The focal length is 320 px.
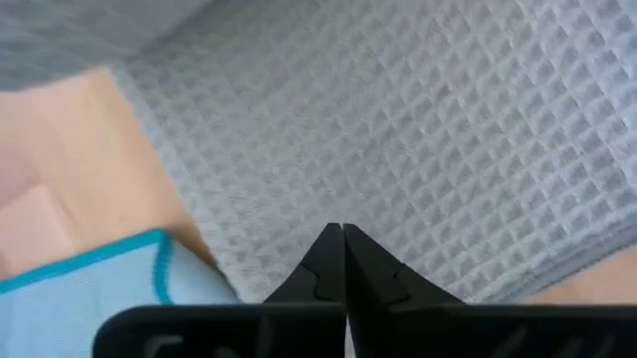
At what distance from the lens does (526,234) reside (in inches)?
4.50

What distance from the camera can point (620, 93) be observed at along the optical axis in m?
0.105

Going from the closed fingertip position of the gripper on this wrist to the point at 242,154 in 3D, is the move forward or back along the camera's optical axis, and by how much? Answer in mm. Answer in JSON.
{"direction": "forward", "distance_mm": 23}

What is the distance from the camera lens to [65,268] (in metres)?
0.152

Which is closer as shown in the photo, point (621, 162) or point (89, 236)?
point (621, 162)

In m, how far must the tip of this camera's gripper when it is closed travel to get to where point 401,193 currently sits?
0.029

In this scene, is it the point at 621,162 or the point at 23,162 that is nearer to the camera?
the point at 621,162

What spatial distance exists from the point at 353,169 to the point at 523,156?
0.060 m

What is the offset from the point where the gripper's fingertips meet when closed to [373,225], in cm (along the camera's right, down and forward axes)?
(1.2, -0.2, 1.5)

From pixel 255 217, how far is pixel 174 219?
0.037 meters

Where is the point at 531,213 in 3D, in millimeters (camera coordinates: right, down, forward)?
(77, 11, 113)

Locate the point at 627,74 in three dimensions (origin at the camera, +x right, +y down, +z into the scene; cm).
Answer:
(10.2, -3.5, 10.4)

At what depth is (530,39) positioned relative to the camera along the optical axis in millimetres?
109

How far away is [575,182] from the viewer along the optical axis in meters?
0.110

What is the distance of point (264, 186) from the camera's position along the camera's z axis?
13.1cm

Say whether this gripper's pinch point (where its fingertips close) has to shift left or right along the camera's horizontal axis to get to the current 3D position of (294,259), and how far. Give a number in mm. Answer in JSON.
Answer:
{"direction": "left", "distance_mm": 19}

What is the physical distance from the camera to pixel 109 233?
0.482 ft

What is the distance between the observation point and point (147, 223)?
14.3cm

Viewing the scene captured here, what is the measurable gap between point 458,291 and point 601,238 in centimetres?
5.1

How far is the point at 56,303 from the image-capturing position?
6.04 inches

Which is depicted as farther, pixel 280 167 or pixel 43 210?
pixel 43 210

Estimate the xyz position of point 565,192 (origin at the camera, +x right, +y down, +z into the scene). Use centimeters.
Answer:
(8.7, 0.4, 11.1)

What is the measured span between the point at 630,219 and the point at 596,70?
5.2 cm

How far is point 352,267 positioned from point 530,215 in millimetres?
75

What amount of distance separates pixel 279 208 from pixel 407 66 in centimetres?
7.3
